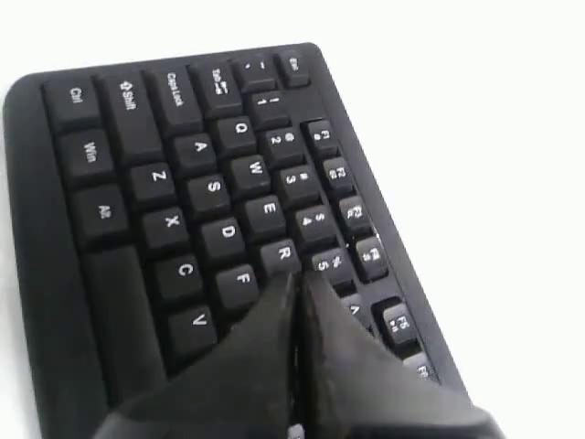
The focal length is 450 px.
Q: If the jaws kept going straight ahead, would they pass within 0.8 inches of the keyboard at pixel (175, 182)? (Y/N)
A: N
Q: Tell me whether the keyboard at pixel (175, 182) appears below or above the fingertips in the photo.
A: above
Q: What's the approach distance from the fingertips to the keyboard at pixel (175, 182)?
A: 7.0 centimeters
